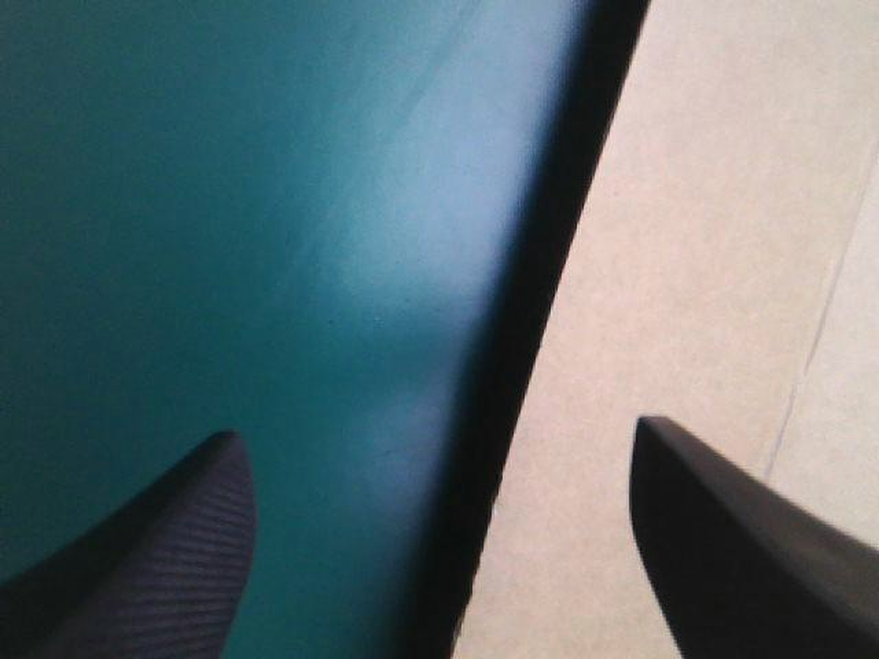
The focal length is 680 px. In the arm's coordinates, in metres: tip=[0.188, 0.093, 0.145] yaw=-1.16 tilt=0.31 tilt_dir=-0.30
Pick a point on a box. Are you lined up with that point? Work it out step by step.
Box: pixel (716, 275)
Where the gripper would land: (384, 371)
Error right in the image ≈ 0.106 m
Error up in the image ≈ 0.023 m
Image right, in the arm's axes = (cos(yaw), sin(yaw)) = (cos(-1.16), sin(-1.16)) = (0.399, -0.917)
Image up, in the arm's axes = (-sin(yaw), cos(yaw)) = (0.917, 0.399)
Move = error right × image right + error up × image up = 0.106 × (0.399, -0.917) + 0.023 × (0.917, 0.399) = (0.063, -0.088) m
Target = tip + move = (0.188, 0.093) + (0.063, -0.088) = (0.251, 0.005) m
Distance to move = √(0.063² + (-0.088)²) = 0.108 m
Lined up (within 0.02 m)? 0.108 ≥ 0.02, so no
